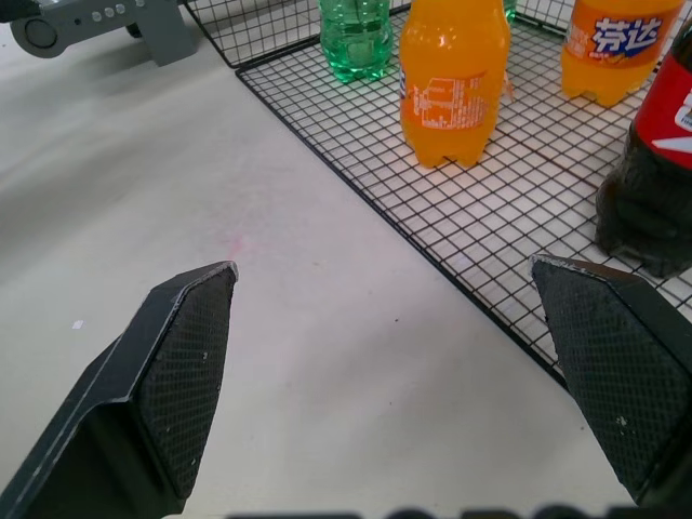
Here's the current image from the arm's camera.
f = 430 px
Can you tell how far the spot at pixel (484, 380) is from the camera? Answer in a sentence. The spot at pixel (484, 380) sits about 186 millimetres away.
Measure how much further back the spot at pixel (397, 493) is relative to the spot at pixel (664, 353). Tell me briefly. Close to 97 millimetres.
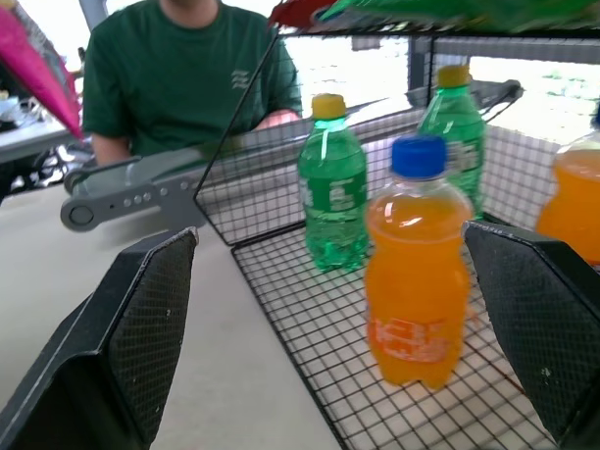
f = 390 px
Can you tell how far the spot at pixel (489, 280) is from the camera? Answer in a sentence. The spot at pixel (489, 280) sits about 92 millimetres away.
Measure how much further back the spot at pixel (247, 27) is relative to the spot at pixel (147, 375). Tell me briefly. Close to 841 millimetres.
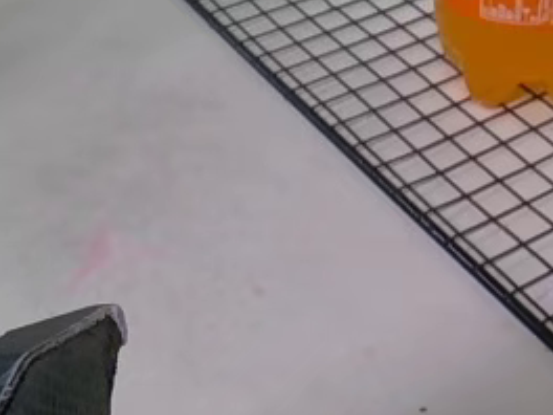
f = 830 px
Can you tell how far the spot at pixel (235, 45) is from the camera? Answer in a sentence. The spot at pixel (235, 45) sits about 315 millimetres away.
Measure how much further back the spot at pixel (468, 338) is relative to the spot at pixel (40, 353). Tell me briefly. Close to 127 millimetres.
